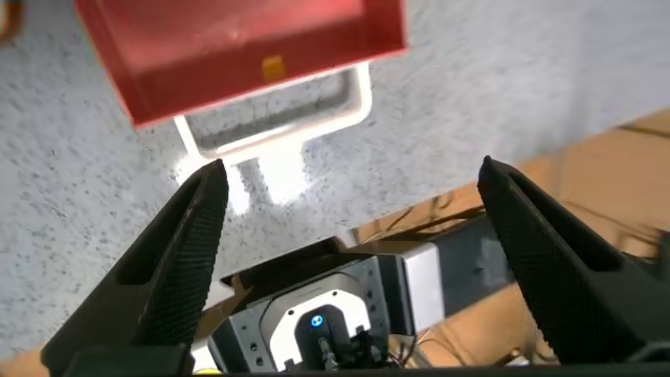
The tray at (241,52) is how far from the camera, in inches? Its depth is about 10.2in.
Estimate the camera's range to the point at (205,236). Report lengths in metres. I'd say 0.097m.
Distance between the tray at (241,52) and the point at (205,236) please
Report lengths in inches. Straight line: 8.0in.
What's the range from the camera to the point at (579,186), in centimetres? 158.5cm, roughly.
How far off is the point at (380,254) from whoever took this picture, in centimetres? Its depth is about 46.0cm.
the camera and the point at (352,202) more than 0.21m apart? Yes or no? Yes.
